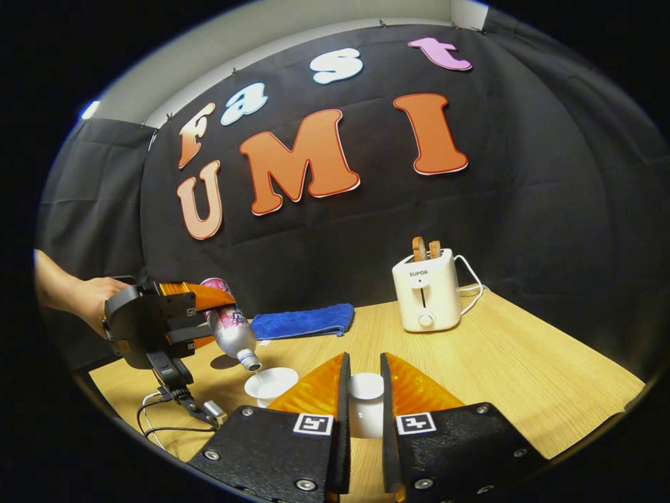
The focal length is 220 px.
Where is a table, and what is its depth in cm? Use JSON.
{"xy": [527, 370], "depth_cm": 18.9}
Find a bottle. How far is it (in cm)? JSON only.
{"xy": [233, 334], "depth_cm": 24.4}
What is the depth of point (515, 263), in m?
0.527
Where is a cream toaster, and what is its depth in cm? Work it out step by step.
Pixel: (425, 290)
Endpoints: (397, 296), (458, 286)
Size in the image = √((458 - 397)² + (296 - 286)²) = 62 px
Actual size ≈ 11.7 cm
Depth = focal length × actual size / size in the image = 220 × 11.7 / 62 = 41.5 cm
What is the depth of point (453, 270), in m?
0.403
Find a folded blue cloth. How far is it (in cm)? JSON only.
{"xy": [302, 323], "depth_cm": 56.4}
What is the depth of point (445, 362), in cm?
28.2
